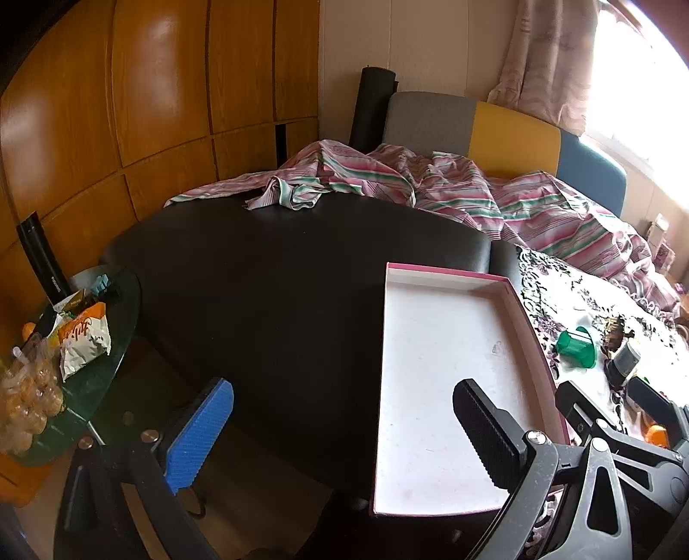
Operator: What's the distance from my viewpoint to the point at (224, 387) (cm)?
Robot: 9.9
Operator: What is the depth value of the point at (466, 445) (cm)?
Robot: 19.6
Operator: Tell me if the point at (383, 262) is nearer to the camera than 20cm. Write 1 for yes and 0 for no.
Robot: 0
Operator: Give me the depth of the point at (200, 407). Give it in cm.
Robot: 8.0
